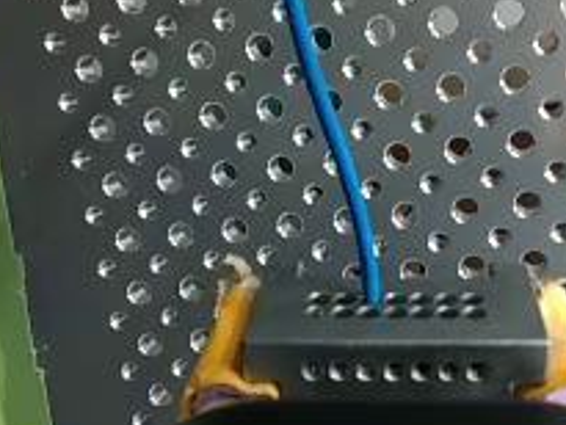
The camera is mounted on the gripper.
[request] Range to the surface at (98, 246)? A rough figure will do.
[reply] The distance between the lens and the surface at (98, 246) is 31 centimeters.
[request] What is the depth separation between the surface at (396, 200) and the surface at (9, 401), the farther of the two? A rough figure will do.
[reply] From the camera, the surface at (9, 401) is more distant than the surface at (396, 200) by 6 centimeters.
[request] Any idea how far the surface at (266, 340) is from the surface at (396, 200)? A rough figure will do.
[reply] Taking depth into account, the surface at (266, 340) and the surface at (396, 200) are 17 centimeters apart.
[request] How much distance separates the camera from the surface at (266, 340)? A rough figure will do.
[reply] Looking through the camera, the surface at (266, 340) is about 11 centimeters away.
[request] Checking: how far is the surface at (564, 45) from my camera right now? A rough figure will do.
[reply] From where the picture was taken, the surface at (564, 45) is about 24 centimeters away.
[request] depth of the surface at (556, 12)
A rough figure will do.
[reply] The surface at (556, 12) lies at roughly 24 centimeters from the camera.
[request] In three-dimensional space, how far apart are the surface at (459, 238) and the surface at (564, 45)? A rough figure will do.
[reply] Straight-line distance, the surface at (459, 238) to the surface at (564, 45): 7 centimeters.
[request] Estimate how far from the lens the surface at (459, 238) is. A rough figure will do.
[reply] The range from the camera to the surface at (459, 238) is 27 centimeters.
